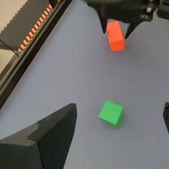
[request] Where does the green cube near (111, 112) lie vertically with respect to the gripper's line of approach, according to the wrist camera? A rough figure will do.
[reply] 6 centimeters down
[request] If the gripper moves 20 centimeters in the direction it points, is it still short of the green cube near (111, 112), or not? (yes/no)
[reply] No
